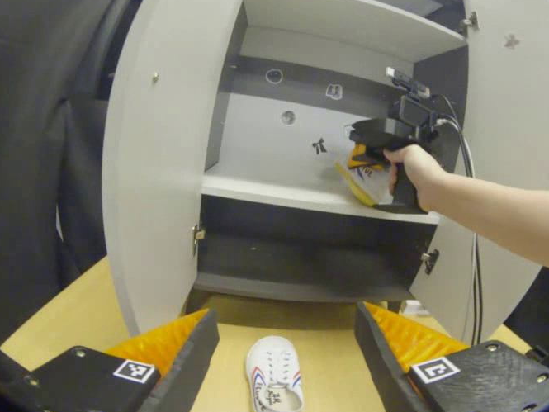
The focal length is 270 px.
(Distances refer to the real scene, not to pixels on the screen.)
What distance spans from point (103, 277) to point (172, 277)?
1.167 feet

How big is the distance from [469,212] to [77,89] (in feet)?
3.41

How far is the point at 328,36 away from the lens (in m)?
0.52

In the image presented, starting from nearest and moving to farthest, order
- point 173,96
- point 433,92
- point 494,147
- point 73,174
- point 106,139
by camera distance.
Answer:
1. point 106,139
2. point 173,96
3. point 494,147
4. point 433,92
5. point 73,174

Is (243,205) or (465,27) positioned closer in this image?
(465,27)

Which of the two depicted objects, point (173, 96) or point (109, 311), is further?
point (109, 311)

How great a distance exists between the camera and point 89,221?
762 mm

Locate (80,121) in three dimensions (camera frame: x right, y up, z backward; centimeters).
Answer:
(-63.3, 28.5, -63.8)

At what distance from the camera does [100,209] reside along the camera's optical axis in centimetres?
75.2

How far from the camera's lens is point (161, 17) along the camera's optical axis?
0.13 m

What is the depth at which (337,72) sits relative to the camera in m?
0.56

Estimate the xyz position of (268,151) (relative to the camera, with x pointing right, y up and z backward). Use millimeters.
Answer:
(-15, 148, -621)

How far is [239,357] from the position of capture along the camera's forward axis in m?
0.41

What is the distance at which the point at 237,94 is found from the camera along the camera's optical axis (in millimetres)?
567

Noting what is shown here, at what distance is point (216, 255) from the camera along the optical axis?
56.2 centimetres

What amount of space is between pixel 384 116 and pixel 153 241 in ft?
2.02

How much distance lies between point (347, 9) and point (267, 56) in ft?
0.78
